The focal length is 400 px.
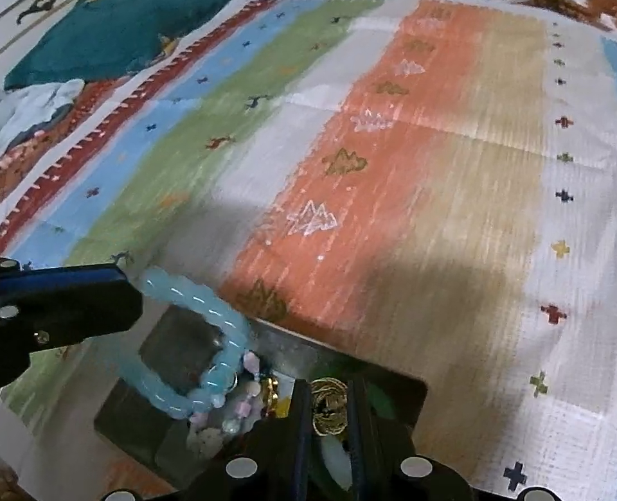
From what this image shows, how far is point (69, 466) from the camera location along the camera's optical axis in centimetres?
21.3

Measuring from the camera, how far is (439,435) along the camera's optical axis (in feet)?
0.643

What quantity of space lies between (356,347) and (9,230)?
1.462 feet

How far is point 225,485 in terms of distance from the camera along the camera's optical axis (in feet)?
0.224

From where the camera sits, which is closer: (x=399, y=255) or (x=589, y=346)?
(x=589, y=346)

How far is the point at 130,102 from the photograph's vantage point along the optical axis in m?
0.538

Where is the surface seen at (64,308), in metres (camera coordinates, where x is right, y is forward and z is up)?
(-0.077, 0.107, -0.016)

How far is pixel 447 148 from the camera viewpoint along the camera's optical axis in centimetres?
34.1

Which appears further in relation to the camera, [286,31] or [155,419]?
[286,31]

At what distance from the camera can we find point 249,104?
44.4 cm

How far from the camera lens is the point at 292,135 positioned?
389mm

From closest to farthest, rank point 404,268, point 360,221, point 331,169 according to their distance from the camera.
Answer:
point 404,268 → point 360,221 → point 331,169

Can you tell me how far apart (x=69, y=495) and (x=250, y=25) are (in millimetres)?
728

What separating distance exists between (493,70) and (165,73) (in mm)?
489

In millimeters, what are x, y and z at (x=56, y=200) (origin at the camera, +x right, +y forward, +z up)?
(-310, 416, 71)

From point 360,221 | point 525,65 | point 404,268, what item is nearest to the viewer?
point 404,268

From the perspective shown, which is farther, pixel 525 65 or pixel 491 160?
pixel 525 65

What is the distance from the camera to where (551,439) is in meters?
0.173

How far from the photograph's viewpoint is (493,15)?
1.724 ft

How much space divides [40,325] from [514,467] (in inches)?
8.86

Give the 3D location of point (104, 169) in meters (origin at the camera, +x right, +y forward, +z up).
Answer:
(-0.249, 0.432, 0.104)

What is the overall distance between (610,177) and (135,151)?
0.510 metres

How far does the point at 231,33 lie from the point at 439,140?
19.11 inches
